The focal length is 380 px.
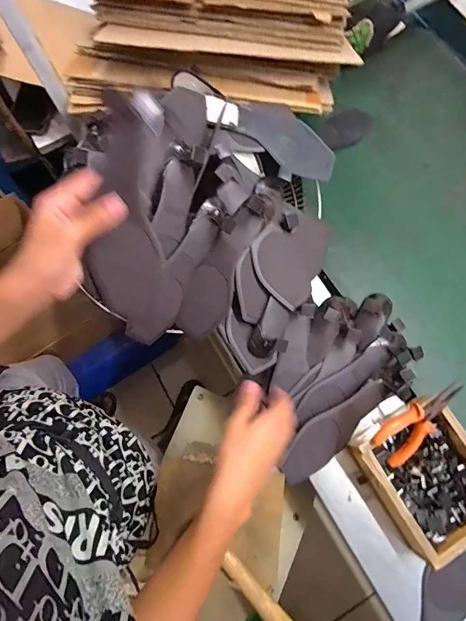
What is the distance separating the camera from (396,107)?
820 millimetres

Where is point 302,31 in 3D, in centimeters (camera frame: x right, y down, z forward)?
(11.3, -45.5, 61.8)

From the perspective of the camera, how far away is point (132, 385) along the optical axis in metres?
1.363

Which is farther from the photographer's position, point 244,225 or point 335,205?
point 335,205

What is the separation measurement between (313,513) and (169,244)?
1.192 meters

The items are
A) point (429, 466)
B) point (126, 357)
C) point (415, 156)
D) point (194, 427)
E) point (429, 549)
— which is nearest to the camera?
point (429, 549)

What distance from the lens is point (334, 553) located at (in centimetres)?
125.7

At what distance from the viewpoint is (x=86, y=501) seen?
351 mm

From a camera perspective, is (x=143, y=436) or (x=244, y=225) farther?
(x=143, y=436)

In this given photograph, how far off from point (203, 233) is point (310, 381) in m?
0.276

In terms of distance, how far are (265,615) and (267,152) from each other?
65.4 centimetres

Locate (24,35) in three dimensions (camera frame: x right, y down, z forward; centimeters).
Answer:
(-28.5, -37.6, 51.9)

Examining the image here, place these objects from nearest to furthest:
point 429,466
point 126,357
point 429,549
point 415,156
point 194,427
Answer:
point 429,549 < point 429,466 < point 194,427 < point 415,156 < point 126,357

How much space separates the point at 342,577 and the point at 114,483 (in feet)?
3.646

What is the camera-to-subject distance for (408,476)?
561 mm

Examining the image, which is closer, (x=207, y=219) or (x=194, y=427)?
(x=207, y=219)

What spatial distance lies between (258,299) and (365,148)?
449 millimetres

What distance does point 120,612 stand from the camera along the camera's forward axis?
0.269m

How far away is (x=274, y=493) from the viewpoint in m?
0.540

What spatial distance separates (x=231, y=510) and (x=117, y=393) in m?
1.029

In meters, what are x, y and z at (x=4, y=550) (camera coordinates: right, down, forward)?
(-0.140, 0.147, 0.232)

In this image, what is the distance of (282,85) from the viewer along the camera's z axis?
0.626 metres

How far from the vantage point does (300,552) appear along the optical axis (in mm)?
1296
